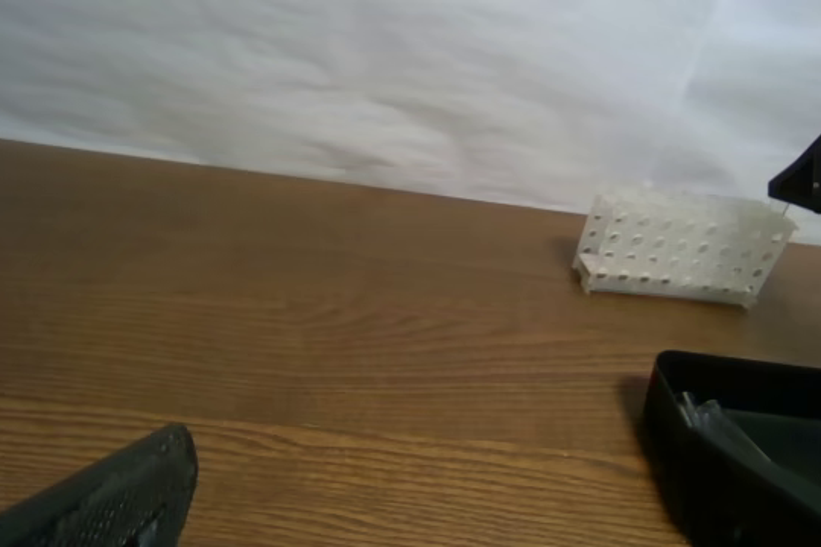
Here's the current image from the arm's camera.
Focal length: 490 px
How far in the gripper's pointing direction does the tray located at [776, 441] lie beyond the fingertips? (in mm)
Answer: 198mm
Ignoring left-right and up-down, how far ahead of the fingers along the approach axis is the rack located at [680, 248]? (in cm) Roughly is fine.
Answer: 37cm
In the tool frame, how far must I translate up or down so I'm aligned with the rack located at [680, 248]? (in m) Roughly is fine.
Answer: down by 0.11m
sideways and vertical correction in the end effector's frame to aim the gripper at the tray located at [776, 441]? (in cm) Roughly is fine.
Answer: right by 23cm, then down by 18cm
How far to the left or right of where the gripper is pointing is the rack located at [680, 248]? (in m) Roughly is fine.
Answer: right by 0.21m
